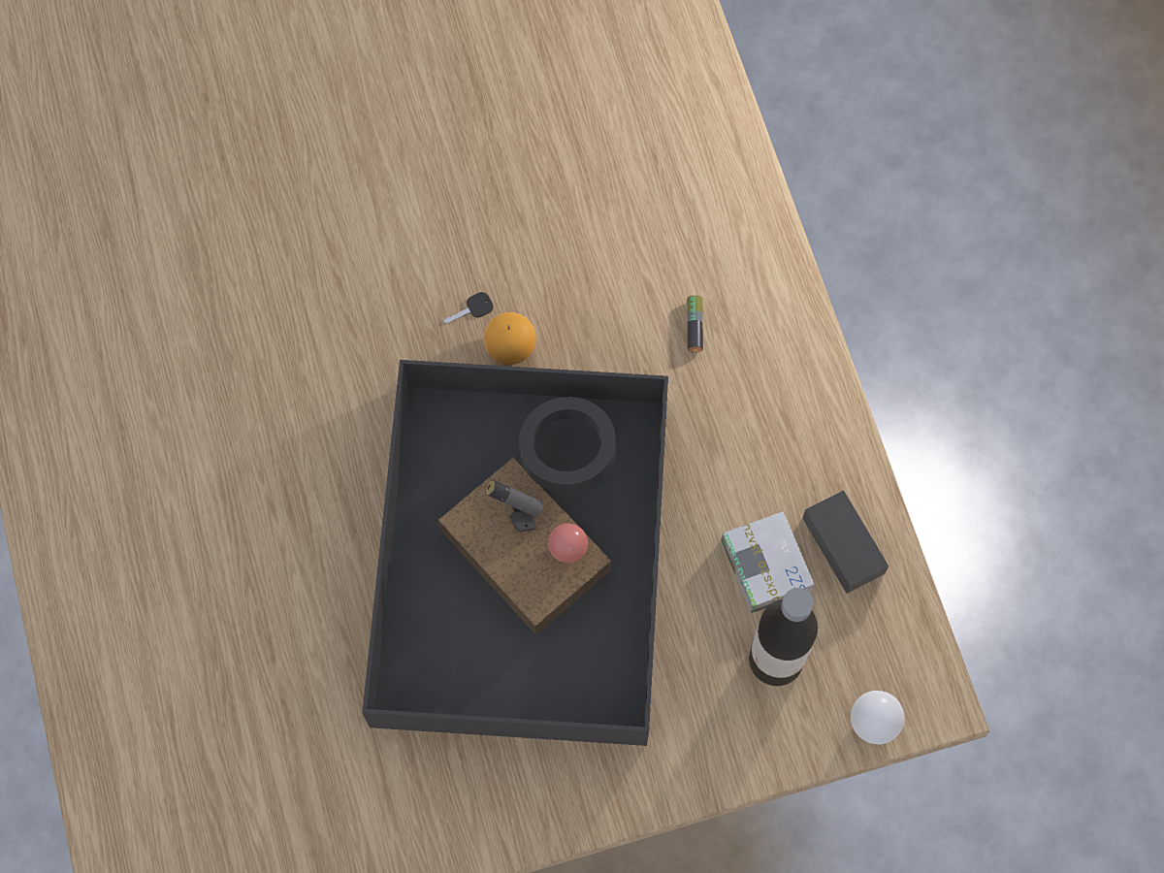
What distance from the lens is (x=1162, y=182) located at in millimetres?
3276

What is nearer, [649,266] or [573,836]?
[573,836]

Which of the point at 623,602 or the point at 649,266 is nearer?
the point at 623,602

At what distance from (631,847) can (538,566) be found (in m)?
0.90

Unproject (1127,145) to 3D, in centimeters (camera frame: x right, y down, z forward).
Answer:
(91.9, -49.1, 330.0)

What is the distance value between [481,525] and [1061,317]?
1.40 metres

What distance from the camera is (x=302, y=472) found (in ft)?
7.28

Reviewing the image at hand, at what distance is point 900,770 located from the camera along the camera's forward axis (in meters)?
2.93

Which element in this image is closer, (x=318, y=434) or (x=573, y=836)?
(x=573, y=836)

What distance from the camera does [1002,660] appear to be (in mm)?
2991

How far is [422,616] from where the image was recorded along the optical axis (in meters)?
2.16

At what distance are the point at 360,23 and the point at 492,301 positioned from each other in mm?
412

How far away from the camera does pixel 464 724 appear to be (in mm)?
2065

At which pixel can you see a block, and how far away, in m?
(845,541), 2.155 m

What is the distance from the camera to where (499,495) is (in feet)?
6.93

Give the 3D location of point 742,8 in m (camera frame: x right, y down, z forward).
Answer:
(0.278, -0.742, 3.394)

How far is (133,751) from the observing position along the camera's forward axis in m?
2.11

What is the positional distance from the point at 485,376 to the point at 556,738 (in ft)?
1.35
